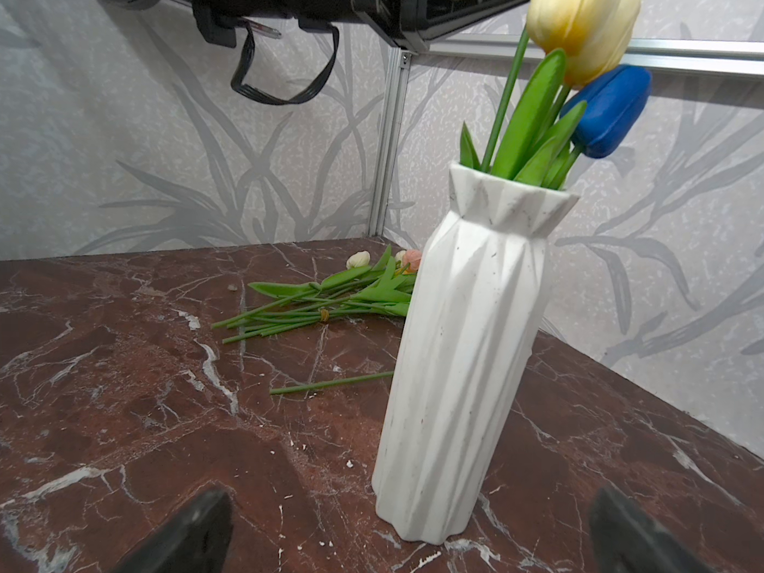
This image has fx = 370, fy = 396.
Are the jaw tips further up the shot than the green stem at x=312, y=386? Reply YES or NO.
NO.
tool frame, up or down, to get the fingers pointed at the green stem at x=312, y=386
down
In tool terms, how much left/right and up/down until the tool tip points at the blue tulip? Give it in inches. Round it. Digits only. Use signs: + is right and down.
(4, -3)
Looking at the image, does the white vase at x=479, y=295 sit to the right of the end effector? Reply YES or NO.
YES.
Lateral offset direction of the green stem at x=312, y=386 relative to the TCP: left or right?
left
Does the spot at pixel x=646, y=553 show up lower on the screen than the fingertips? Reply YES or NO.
YES.
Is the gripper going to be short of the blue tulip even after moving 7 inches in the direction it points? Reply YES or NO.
NO.
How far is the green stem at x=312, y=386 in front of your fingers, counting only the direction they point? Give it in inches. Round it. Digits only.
10
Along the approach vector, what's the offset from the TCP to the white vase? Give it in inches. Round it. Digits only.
4
